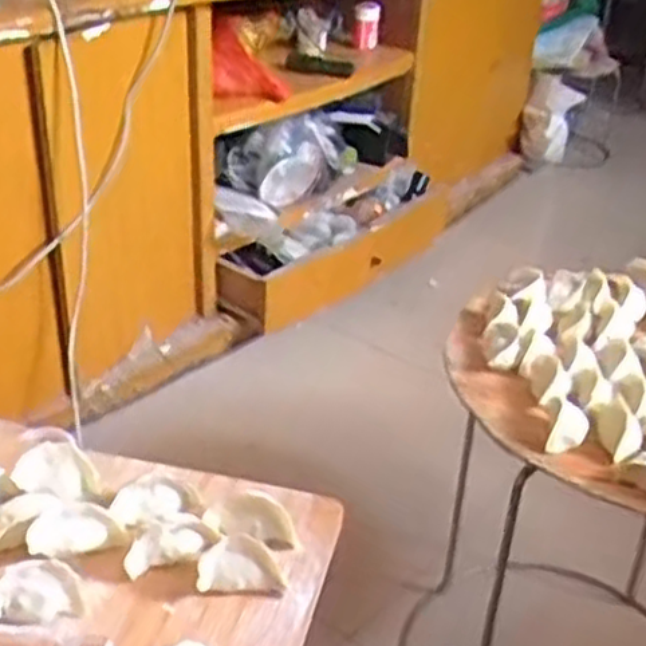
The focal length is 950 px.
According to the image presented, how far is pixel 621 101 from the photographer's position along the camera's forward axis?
2747mm

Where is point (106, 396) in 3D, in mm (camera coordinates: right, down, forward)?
(-354, 119, 1528)

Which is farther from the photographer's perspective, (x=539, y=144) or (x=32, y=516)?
(x=539, y=144)

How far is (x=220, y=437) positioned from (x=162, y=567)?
0.925 meters

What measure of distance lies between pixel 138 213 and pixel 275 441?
453mm

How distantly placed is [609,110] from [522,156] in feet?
1.543

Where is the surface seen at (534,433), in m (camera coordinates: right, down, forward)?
(0.192, 0.101, 0.877)

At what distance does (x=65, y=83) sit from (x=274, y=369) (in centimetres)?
57.5

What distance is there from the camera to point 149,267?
1.674 metres

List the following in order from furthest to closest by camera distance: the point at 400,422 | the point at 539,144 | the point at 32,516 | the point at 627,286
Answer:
1. the point at 539,144
2. the point at 400,422
3. the point at 627,286
4. the point at 32,516

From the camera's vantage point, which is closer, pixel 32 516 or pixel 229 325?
pixel 32 516

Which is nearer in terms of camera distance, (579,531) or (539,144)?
(579,531)

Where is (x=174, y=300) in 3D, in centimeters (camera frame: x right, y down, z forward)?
(-26.3, -3.9, 166.5)

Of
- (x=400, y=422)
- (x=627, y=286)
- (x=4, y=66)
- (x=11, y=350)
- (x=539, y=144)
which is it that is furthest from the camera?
(x=539, y=144)

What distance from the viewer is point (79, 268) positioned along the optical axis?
1.429 m

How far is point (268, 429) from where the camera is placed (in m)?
1.559

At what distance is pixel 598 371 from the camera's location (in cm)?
94.9

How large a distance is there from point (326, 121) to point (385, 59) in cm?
20.9

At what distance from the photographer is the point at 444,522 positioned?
5.374ft

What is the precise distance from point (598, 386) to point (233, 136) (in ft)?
3.157

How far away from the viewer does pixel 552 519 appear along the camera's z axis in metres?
1.273

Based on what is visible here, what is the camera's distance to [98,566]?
615 millimetres

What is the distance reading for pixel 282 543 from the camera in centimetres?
63.7
